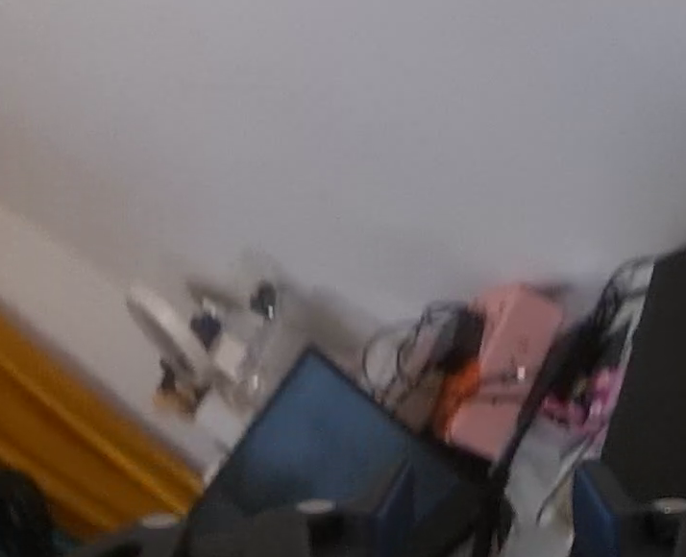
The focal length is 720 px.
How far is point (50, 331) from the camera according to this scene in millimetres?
1467

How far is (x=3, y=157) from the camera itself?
1.237 m

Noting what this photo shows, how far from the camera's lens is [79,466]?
135.9 cm

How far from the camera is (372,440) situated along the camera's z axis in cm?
68.6

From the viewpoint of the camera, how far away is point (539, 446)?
2.114 feet

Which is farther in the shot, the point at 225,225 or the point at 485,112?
the point at 225,225

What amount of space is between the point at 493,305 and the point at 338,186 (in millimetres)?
214

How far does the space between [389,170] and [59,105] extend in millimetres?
537

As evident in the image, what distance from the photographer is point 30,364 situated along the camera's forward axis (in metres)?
1.402

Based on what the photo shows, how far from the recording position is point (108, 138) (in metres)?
0.960

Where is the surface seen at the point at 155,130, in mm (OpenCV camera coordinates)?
(-243, -186, 872)

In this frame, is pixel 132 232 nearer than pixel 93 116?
No

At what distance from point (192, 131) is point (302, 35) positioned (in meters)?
0.267

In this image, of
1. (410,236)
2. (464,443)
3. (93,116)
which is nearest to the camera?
(464,443)

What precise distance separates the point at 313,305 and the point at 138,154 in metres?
0.343

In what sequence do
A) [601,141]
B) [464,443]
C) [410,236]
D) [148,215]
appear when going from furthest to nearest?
[148,215], [410,236], [464,443], [601,141]

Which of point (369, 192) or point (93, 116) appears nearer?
point (369, 192)

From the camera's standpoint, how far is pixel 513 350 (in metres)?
0.703

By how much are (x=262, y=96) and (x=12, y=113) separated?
571 mm

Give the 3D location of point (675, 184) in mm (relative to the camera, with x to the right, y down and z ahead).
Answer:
(266, -78, 526)

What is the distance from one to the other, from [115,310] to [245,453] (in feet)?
2.729

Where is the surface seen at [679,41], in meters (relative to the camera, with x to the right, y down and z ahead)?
(0.220, -0.163, 0.421)

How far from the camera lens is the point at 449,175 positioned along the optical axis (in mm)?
674
